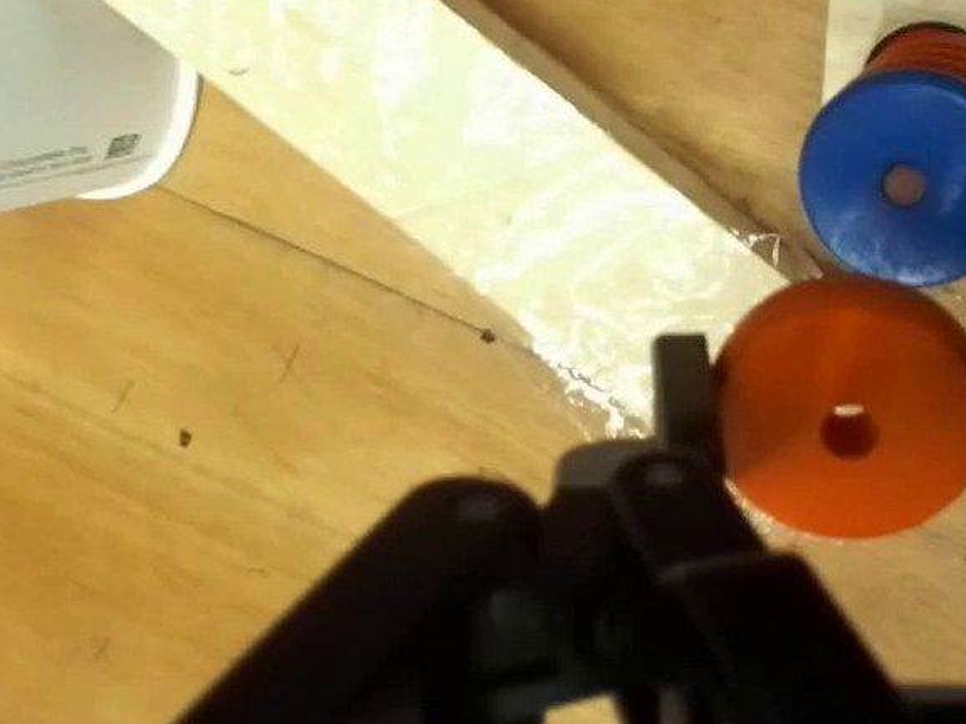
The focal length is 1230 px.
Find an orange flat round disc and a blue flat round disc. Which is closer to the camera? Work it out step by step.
Orange flat round disc: at (859, 365), depth ≈ 15.4 cm
Blue flat round disc: at (913, 126), depth ≈ 20.1 cm
Depths: 15.4 < 20.1
Closer: orange flat round disc
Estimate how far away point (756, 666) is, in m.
0.090
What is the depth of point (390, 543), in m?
0.113
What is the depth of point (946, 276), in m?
0.210
